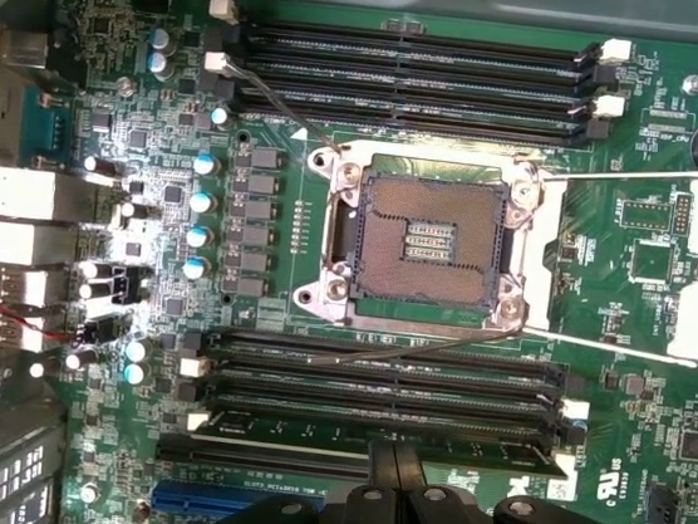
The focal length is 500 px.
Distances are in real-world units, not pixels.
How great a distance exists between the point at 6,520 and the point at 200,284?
0.11 m

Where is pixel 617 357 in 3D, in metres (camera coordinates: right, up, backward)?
(0.112, -0.040, -0.203)

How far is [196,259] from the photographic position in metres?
0.20

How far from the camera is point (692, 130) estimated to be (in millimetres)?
198

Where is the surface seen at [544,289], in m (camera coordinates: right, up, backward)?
(0.075, -0.011, -0.189)

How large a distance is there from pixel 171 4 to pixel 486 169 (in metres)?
0.15

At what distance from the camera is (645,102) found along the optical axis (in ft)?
0.65

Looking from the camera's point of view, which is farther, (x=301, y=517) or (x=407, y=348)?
(x=407, y=348)

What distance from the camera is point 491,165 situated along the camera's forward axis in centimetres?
20.1

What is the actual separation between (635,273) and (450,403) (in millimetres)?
94

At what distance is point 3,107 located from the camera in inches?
7.19

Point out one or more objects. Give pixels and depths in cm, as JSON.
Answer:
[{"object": "empty processor socket", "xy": [438, 240], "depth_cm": 20.2}, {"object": "ram", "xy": [330, 429], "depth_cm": 19.4}]

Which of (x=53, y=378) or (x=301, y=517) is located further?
(x=53, y=378)

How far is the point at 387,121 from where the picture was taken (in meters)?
0.20

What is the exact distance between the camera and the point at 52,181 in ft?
0.58

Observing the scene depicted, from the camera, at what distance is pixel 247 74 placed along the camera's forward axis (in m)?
0.19

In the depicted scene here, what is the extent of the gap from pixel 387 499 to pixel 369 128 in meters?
0.14

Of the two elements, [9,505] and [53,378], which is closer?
[9,505]
